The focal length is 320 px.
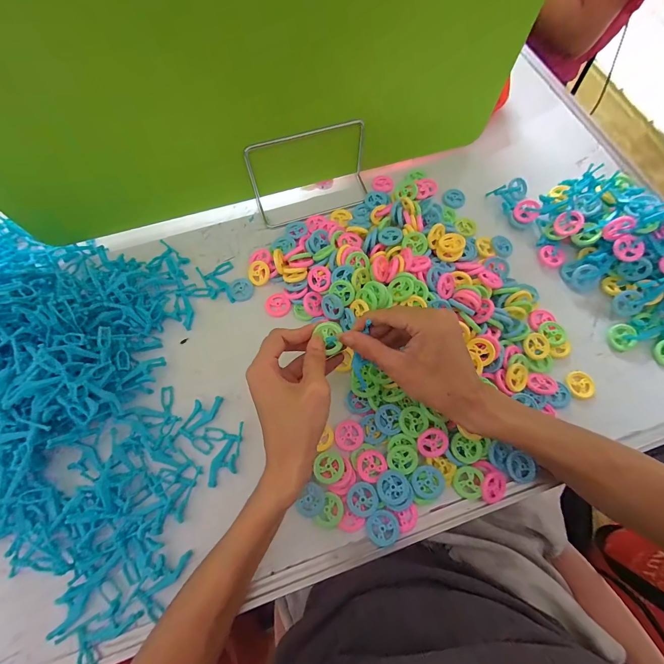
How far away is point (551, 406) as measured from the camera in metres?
0.344

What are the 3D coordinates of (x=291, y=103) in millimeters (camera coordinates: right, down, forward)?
(-73, -413, 587)

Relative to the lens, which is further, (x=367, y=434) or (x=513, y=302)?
(x=513, y=302)

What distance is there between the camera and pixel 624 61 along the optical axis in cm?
188.8

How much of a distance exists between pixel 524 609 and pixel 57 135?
2.319ft

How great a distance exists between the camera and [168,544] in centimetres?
29.7

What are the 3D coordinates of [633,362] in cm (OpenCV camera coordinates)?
(33.6, 3.4, 36.2)

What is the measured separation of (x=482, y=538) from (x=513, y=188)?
464 millimetres

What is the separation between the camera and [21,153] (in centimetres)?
32.1

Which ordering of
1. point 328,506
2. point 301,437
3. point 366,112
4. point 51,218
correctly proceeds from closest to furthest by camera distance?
point 301,437
point 328,506
point 51,218
point 366,112

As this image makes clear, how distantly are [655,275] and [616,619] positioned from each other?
398mm

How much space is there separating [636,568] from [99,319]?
0.868 meters

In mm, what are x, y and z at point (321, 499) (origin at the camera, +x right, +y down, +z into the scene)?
(-10, 160, 310)

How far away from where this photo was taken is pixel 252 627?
63.3cm

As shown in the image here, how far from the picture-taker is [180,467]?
0.323 m

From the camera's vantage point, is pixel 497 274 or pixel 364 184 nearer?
pixel 497 274

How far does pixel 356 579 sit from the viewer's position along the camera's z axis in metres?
0.392

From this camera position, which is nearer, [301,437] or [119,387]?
[301,437]

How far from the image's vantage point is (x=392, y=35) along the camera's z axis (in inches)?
19.18

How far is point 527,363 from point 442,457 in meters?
0.142

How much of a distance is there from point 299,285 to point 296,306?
2.4cm

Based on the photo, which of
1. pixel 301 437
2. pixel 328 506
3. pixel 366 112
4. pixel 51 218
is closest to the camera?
pixel 301 437

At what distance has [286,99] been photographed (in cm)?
58.4
